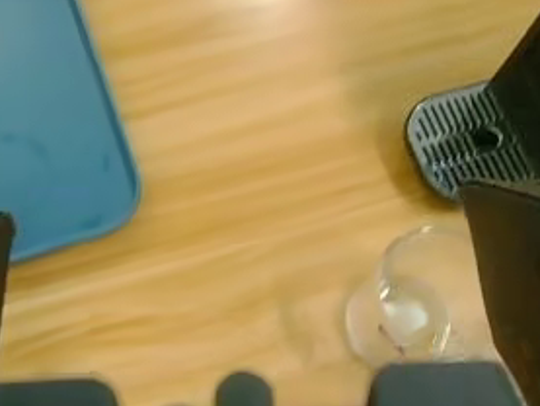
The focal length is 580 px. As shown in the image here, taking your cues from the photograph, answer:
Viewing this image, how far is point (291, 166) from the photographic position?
0.42m

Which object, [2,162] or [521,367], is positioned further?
[2,162]

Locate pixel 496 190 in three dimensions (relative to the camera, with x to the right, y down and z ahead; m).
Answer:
(0.041, -0.002, 0.110)

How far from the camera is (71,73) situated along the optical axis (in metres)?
0.43

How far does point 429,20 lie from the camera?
0.48 metres

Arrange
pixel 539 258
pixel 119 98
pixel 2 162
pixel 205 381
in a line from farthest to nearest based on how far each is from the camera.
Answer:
pixel 119 98, pixel 2 162, pixel 205 381, pixel 539 258

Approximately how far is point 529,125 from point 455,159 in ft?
0.17

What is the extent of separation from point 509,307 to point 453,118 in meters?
0.33

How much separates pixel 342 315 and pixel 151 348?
0.12m

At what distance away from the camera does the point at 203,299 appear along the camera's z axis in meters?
0.37

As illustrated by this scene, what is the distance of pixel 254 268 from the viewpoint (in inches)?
15.10

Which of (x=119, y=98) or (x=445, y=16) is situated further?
(x=445, y=16)

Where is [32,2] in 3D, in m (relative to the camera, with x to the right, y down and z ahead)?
(-0.183, -0.153, 0.447)

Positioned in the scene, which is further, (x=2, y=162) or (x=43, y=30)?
(x=43, y=30)

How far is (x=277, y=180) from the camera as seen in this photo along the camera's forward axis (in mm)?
413

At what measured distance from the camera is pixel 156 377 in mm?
347

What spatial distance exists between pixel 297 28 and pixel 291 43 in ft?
0.05

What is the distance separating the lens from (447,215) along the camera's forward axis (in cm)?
41.5

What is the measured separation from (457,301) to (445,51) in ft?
0.66

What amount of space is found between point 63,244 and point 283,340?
15.6cm

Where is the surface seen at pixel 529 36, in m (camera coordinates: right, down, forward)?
(0.160, -0.103, 0.384)

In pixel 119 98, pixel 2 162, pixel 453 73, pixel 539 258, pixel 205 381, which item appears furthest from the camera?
pixel 453 73

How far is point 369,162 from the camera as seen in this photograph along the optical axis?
1.396ft
